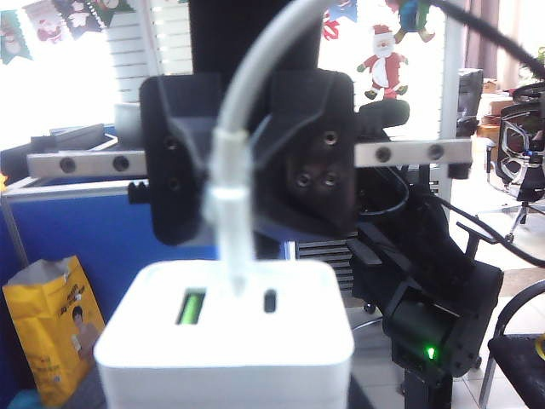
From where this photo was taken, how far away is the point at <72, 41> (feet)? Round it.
6 feet

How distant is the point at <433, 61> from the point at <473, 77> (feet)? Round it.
4 feet

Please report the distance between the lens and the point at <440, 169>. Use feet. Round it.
7 feet

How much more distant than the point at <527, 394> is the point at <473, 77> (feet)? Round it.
5 feet

